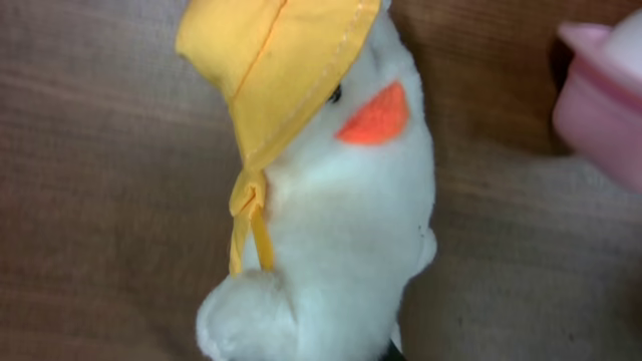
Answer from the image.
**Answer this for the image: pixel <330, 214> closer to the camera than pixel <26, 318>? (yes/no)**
Yes

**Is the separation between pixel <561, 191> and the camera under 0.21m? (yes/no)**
Yes

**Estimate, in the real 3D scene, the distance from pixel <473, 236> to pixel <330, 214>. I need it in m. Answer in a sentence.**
The segment joining pixel <473, 236> and pixel <330, 214> has a length of 0.080m.

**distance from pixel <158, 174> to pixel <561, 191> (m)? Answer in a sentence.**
The actual distance between pixel <158, 174> and pixel <561, 191> is close to 0.149m.

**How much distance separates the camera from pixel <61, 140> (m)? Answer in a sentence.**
From where the picture was taken, pixel <61, 140> is about 0.118m away.

